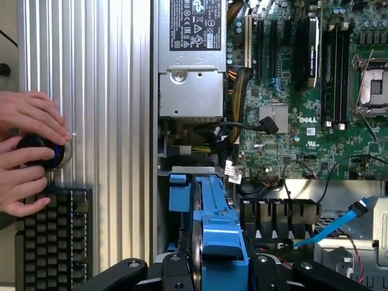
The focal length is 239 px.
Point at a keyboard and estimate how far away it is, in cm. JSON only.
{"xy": [55, 243], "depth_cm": 38.9}
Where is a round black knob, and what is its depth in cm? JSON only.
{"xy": [48, 162], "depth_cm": 38.4}
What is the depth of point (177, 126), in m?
0.281
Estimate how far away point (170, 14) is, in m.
0.232
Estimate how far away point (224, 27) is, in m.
0.230
